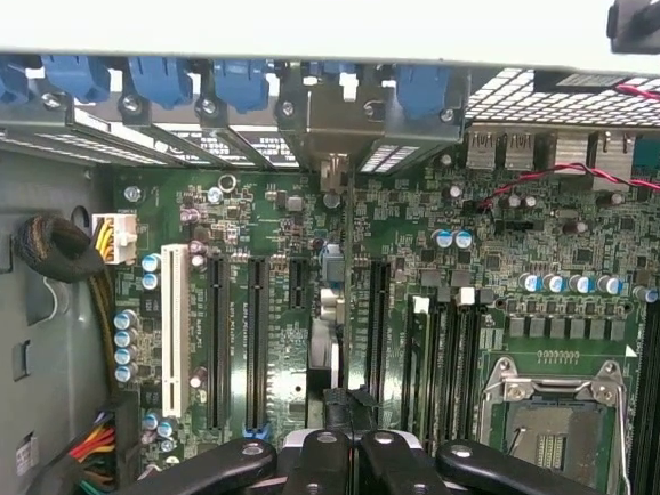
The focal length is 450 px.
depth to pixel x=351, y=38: 7 centimeters.
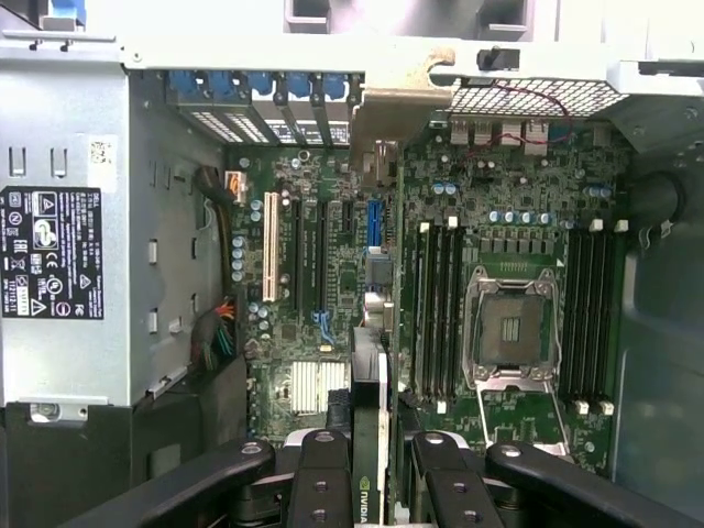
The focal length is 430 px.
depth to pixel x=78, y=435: 21 centimeters.
